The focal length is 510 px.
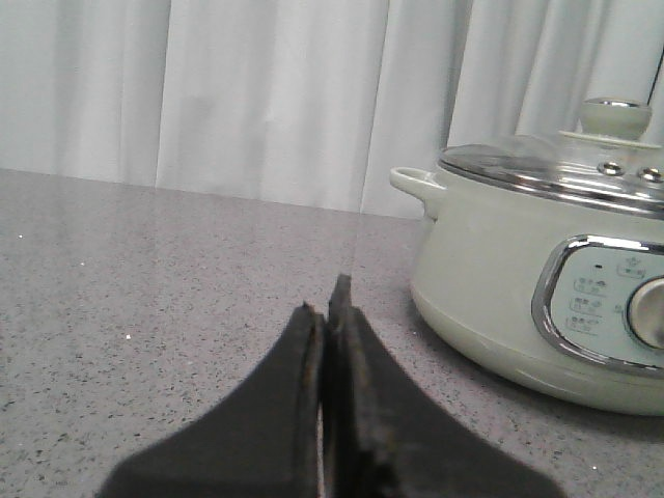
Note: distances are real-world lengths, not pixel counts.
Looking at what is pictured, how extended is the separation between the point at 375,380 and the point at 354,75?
699 millimetres

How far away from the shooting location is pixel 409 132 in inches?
30.11

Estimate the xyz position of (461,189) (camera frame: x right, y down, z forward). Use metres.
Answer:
(0.087, -0.025, 0.347)

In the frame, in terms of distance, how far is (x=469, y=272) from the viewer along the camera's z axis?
337 millimetres

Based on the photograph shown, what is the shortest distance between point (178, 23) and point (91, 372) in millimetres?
554

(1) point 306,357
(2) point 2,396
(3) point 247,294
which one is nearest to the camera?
(1) point 306,357

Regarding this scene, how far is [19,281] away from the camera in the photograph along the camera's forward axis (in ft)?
1.34

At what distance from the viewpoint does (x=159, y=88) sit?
0.73 metres

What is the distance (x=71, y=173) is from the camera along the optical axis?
2.538 feet

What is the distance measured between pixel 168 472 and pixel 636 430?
0.34 metres

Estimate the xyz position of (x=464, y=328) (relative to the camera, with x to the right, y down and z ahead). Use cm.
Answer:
(8.7, 6.8, 33.9)

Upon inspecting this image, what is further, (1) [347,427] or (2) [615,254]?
(2) [615,254]

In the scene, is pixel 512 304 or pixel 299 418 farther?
pixel 512 304

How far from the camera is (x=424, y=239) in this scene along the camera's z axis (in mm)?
390

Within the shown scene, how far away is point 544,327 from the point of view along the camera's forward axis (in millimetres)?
301

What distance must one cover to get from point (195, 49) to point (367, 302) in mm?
471

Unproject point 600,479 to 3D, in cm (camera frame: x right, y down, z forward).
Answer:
(13.6, 12.9, 26.0)

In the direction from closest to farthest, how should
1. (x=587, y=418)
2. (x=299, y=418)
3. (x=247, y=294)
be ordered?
(x=299, y=418) → (x=587, y=418) → (x=247, y=294)

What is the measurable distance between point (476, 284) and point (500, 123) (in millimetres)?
505

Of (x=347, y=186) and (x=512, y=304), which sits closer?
(x=512, y=304)

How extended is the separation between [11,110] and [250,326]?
594mm

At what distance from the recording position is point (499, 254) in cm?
31.8

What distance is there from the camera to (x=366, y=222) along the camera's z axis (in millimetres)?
742
